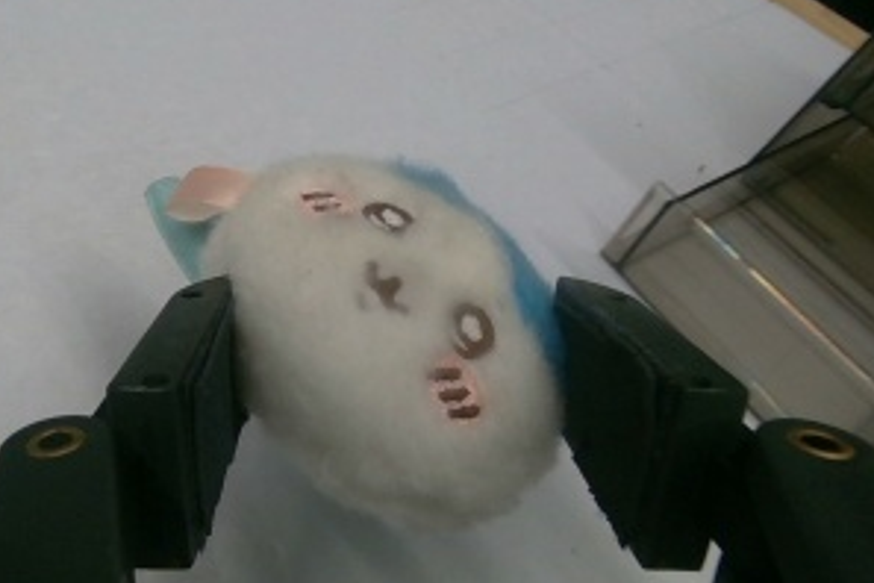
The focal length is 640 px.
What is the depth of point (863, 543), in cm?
5.4
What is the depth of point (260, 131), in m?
0.191
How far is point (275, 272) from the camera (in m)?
0.094
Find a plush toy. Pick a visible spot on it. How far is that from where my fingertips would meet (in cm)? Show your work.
Where the fingertips would meet: at (396, 358), depth ≈ 11.2 cm
Plush toy: at (401, 348), depth ≈ 8.8 cm
Forward = object depth - fingertip depth = 8.8 - 11.2 = -2.4 cm
Right of the fingertips ≈ -0.1 cm
Down from the fingertips ≈ -0.3 cm
Total distance = √(forward² + right² + down²) = √((-2.4)² + (-0.1)² + (-0.3)²) = 2.4 cm
